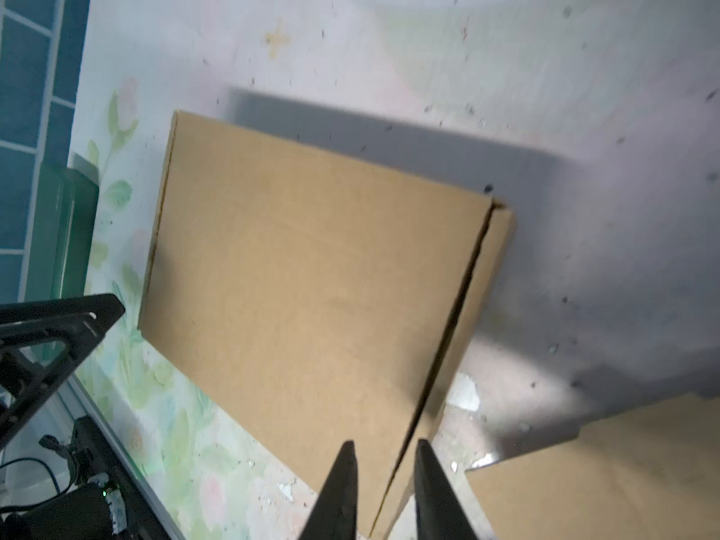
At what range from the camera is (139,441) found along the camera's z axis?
12.09 inches

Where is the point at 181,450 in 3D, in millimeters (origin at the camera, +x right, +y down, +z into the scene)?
(-153, 147, 270)

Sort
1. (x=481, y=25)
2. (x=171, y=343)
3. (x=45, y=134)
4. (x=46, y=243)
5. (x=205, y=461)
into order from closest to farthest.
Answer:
(x=481, y=25)
(x=171, y=343)
(x=205, y=461)
(x=46, y=243)
(x=45, y=134)

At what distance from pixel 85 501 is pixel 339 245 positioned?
356mm

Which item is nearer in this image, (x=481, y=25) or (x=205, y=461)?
(x=481, y=25)

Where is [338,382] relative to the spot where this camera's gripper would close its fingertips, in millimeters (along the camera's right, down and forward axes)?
(-15, -8, 40)

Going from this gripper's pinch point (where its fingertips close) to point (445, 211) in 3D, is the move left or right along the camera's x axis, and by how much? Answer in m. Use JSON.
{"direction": "right", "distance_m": 0.025}

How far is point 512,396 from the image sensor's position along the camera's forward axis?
0.133 metres

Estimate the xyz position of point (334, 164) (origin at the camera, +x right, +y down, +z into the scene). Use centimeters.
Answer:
(-1.0, -4.2, 13.4)

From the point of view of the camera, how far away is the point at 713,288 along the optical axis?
99mm

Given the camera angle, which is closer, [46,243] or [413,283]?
[413,283]

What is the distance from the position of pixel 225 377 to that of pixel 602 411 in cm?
18.3

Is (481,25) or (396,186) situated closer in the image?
(396,186)

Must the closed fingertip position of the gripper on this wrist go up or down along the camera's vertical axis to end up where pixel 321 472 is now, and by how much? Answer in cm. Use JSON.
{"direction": "down", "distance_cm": 3.3}

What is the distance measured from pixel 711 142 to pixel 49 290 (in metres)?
0.528

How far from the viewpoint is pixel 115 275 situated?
0.328 m

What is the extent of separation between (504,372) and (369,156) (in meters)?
0.126

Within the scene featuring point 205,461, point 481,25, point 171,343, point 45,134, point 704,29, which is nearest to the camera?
point 704,29

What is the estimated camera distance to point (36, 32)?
0.378 metres

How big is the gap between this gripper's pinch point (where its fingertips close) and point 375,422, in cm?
3.1

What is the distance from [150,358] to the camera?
293mm

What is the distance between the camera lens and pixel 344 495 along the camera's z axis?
0.233 feet

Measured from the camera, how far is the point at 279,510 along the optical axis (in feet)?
0.687

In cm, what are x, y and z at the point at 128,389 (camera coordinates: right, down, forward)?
(-22.9, 11.2, 31.7)

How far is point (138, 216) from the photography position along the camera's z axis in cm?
30.3

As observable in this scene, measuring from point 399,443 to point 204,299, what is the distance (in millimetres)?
132

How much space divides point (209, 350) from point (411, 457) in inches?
4.99
